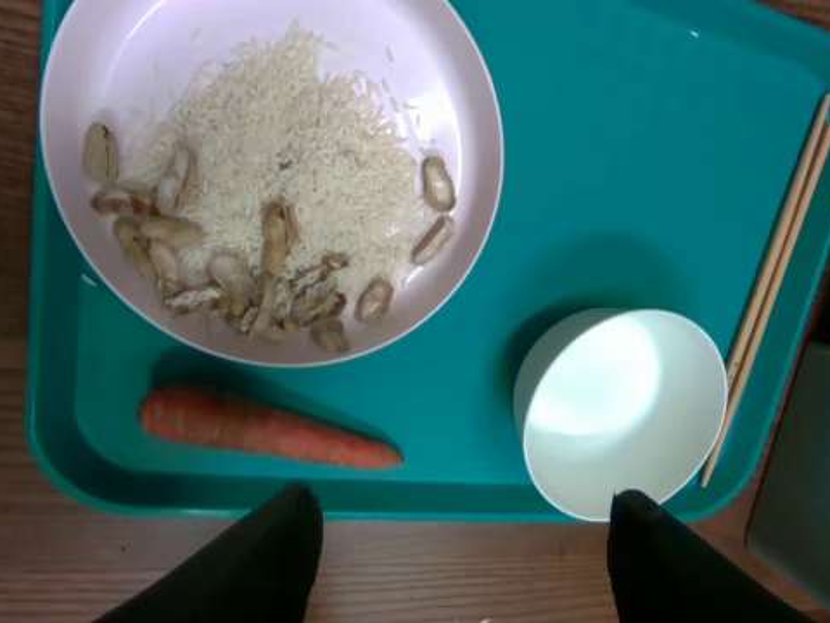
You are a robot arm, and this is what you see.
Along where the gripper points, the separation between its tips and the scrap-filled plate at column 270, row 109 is 7 inches.
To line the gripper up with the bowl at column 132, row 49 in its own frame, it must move 3 inches up.
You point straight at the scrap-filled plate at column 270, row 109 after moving 3 inches left and 2 inches up.
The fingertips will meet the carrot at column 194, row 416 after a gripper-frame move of 5 inches left, 3 inches down and 5 inches forward.
